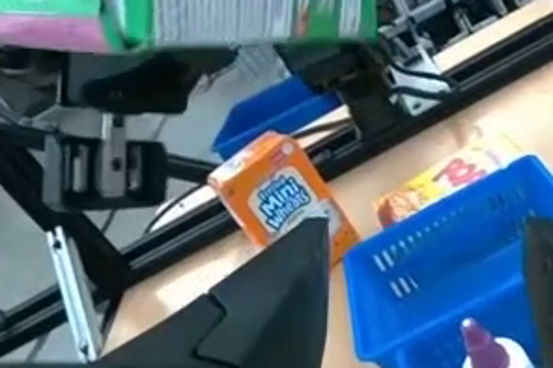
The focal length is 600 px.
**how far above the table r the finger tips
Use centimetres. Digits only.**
23.0

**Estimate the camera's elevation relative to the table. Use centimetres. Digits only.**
29.4

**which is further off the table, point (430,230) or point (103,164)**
point (103,164)

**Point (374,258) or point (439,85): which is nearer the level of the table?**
point (439,85)

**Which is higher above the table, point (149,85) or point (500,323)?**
point (149,85)

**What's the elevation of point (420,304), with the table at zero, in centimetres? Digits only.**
0.0

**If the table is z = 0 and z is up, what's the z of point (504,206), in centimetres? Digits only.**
3.2

